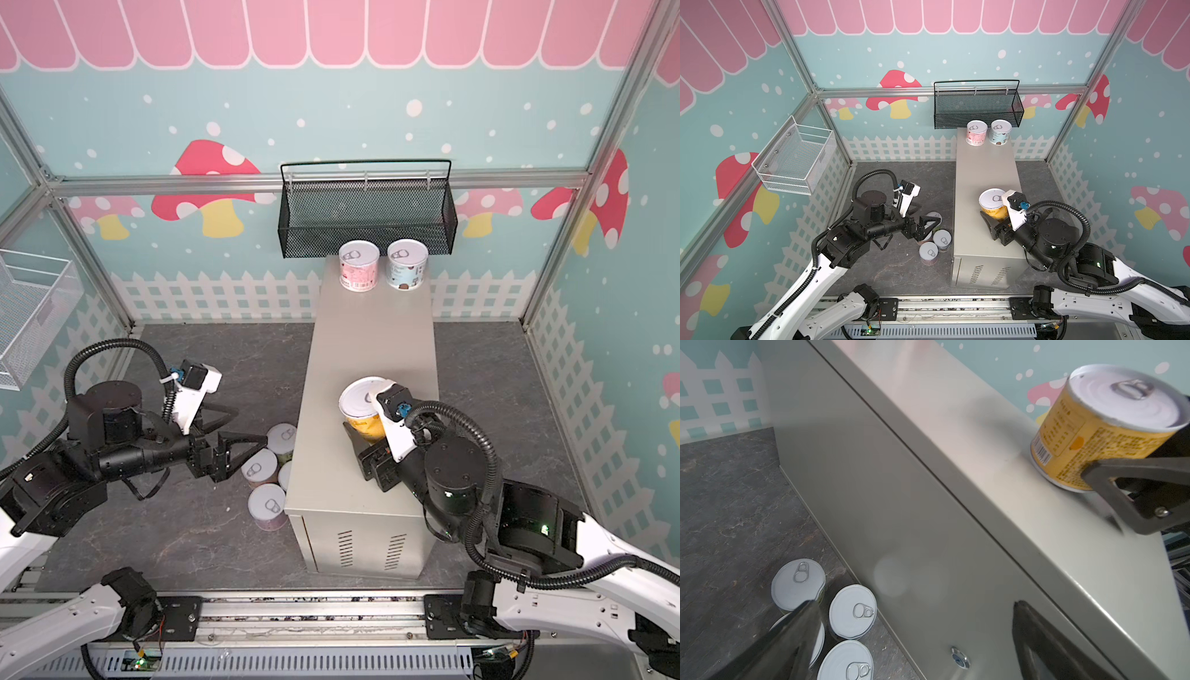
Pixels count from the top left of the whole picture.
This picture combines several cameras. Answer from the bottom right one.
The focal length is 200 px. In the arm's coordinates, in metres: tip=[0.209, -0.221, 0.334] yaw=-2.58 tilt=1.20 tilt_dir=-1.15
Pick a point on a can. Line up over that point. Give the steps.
Can: at (1103, 433)
Where the gripper would land: (849, 659)
Error right in the image: about 0.107 m
Error up in the image: about 0.093 m
Image right, in the arm's axes = (cos(yaw), sin(yaw)) = (cos(-2.58), sin(-2.58)) = (-0.846, -0.533)
Image up, in the arm's axes = (-sin(yaw), cos(yaw)) = (0.533, -0.846)
Move = error right * image right + error up * image up = 0.107 * (-0.846, -0.533) + 0.093 * (0.533, -0.846) = (-0.041, -0.136) m
New position = tip + move = (0.209, -0.221) + (-0.041, -0.136) = (0.168, -0.357) m
Distance to move = sqrt((-0.041)^2 + (-0.136)^2) = 0.142 m
Already lined up (within 0.02 m)? 0.142 >= 0.02, so no
